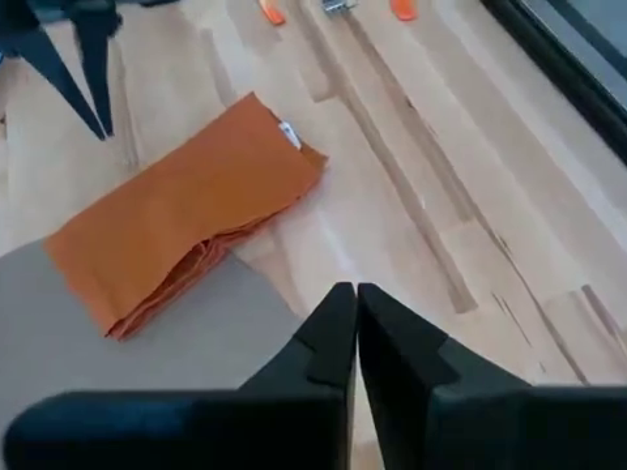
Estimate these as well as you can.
How far does the napkin located at (188, 208) lie from the point of view of this shot? I'd estimate 14.6 in.
depth of point (59, 379) 12.7 in.
Which lies at the greater depth: point (260, 69) or point (80, 112)? I think point (260, 69).
What's the depth to point (12, 112)? I'd say 17.8 in.
